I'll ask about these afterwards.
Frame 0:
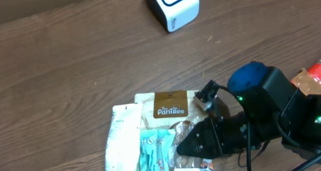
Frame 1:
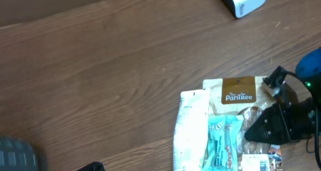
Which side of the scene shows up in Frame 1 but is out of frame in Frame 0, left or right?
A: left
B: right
A: left
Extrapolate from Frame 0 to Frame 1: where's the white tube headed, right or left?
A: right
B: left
A: right
